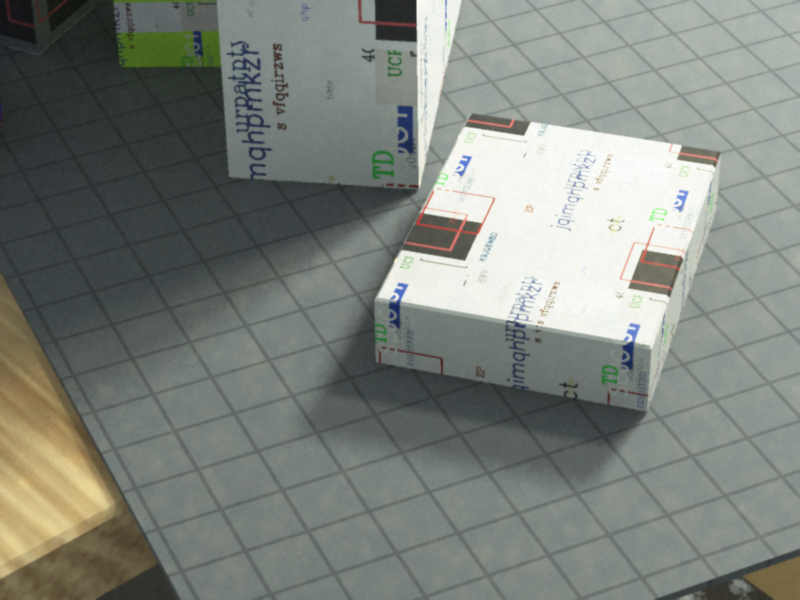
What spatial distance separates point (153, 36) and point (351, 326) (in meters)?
0.149

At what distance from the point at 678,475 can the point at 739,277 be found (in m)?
0.086

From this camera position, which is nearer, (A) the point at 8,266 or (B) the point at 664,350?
(B) the point at 664,350

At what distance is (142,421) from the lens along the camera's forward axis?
0.613 m

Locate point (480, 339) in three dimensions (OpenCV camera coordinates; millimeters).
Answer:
(21, 10, 614)

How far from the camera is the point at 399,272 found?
62.5cm

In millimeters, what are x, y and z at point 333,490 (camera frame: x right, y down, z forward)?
(-17, 48, 591)

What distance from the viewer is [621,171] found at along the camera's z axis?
0.661 metres

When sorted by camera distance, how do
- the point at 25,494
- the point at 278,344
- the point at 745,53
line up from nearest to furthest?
the point at 25,494, the point at 278,344, the point at 745,53

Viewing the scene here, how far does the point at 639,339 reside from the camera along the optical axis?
601 mm

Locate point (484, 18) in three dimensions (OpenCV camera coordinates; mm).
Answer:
(28, -92, 772)

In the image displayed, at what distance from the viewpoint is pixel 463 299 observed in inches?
24.24

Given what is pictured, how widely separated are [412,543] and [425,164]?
6.46 inches

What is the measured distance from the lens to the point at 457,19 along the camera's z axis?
0.772 m

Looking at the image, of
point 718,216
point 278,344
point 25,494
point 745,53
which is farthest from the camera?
point 745,53

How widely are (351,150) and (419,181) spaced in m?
0.022

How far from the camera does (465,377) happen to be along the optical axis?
0.624 m

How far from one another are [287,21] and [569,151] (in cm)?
8.8

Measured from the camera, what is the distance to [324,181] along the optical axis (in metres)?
0.696

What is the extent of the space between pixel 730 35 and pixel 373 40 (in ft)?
0.494

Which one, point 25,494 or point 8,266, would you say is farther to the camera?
point 8,266

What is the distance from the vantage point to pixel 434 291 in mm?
619
